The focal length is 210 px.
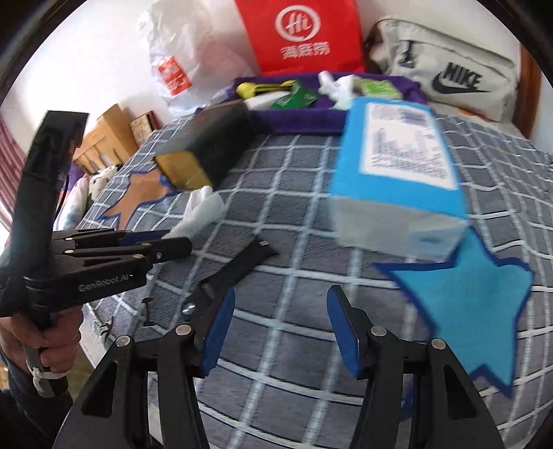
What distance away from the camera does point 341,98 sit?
247 millimetres

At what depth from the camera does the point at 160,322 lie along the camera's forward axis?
15.0 cm

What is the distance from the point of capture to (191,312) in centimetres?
15.0

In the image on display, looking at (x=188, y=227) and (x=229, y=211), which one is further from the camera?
(x=229, y=211)

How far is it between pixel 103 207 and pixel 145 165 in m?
0.12

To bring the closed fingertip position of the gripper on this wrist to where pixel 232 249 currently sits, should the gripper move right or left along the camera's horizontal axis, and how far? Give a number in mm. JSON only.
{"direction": "left", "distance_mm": 42}

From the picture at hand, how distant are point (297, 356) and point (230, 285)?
73 millimetres

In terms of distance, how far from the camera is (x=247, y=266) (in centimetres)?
16.3

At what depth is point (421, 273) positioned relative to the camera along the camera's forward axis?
124mm

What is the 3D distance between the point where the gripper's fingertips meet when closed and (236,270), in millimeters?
50

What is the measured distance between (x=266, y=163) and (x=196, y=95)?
31.9 cm

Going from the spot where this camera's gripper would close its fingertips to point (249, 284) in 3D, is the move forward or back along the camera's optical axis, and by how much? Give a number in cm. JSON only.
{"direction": "forward", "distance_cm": 2.4}

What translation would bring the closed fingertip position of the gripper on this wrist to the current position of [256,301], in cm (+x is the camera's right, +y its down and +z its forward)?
(-1.8, 1.0, 1.5)

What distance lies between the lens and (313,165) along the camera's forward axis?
8.38 inches

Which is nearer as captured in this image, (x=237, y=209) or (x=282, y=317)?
(x=282, y=317)

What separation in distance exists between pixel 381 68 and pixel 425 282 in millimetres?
423

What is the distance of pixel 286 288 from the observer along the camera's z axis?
0.14 metres

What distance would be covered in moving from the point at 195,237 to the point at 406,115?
0.749 feet

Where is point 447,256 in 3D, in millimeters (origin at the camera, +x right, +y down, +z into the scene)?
(118, 15, 117)

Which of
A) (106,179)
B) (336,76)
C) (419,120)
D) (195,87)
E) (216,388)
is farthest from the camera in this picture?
(106,179)

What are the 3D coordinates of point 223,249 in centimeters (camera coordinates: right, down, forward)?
(-5.0, 1.2, 17.8)

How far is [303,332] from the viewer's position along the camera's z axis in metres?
0.12

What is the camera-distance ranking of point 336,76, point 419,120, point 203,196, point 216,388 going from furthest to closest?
point 336,76, point 203,196, point 419,120, point 216,388

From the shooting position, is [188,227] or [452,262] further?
[188,227]

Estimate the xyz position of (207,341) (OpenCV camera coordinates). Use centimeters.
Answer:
(-2.7, 3.8, 6.7)

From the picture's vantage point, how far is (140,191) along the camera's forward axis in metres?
0.28

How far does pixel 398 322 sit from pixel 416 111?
183 mm
